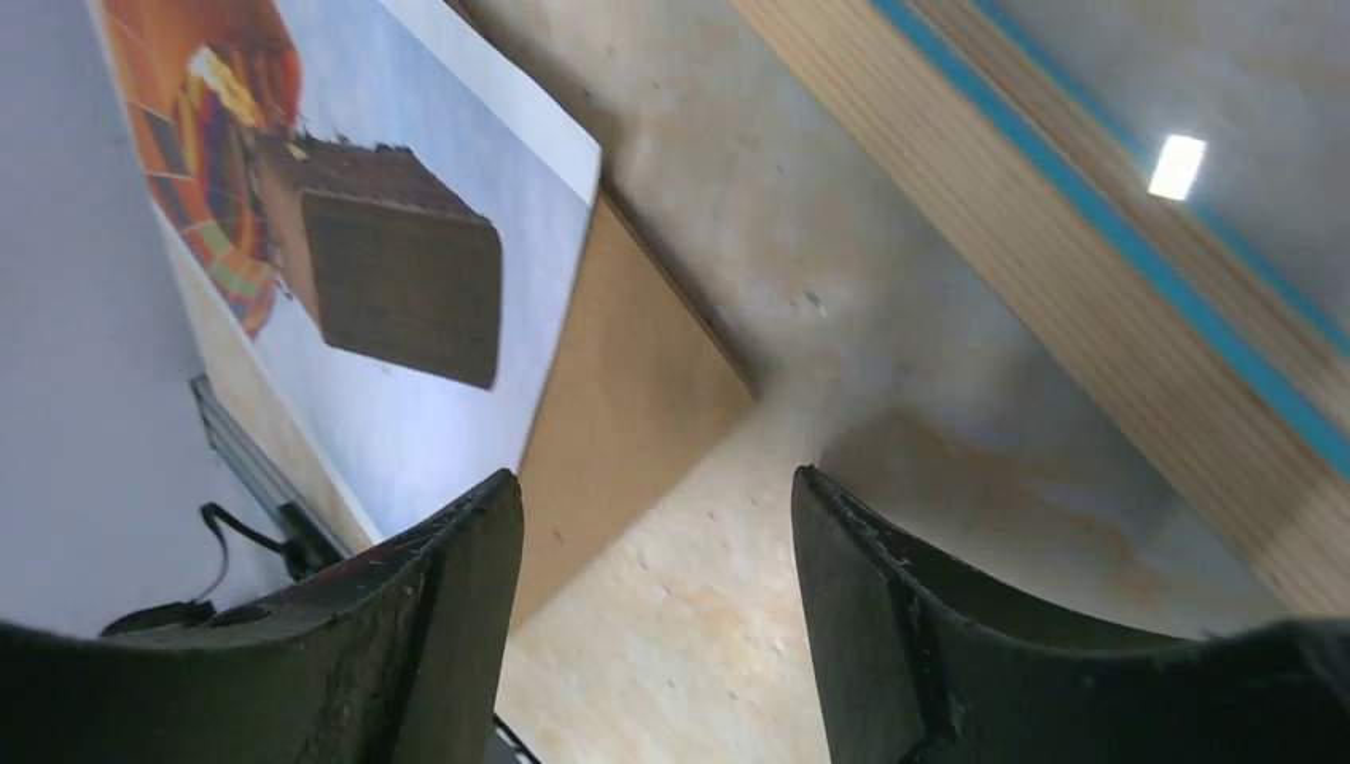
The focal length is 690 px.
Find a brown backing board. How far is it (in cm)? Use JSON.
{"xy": [1225, 449], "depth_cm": 7.9}
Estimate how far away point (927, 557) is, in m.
0.095
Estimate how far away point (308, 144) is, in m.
0.265
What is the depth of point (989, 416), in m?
0.117
